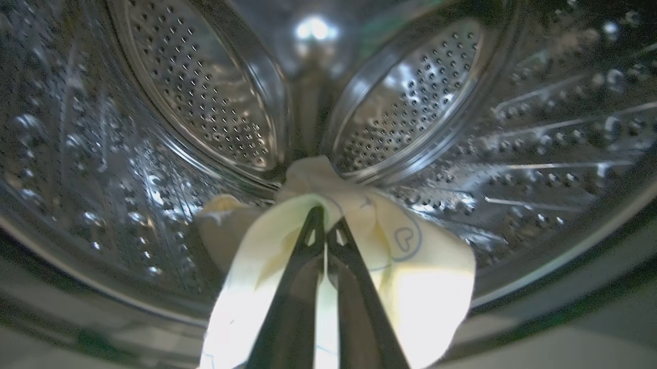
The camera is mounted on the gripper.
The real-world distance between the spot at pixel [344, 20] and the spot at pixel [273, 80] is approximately 11.0 cm.
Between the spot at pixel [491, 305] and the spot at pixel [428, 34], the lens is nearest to the spot at pixel [491, 305].
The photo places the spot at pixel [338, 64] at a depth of 30.8 cm.
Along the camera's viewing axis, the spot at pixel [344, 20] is 27.6 cm out.
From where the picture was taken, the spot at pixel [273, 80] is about 31.8 cm away.
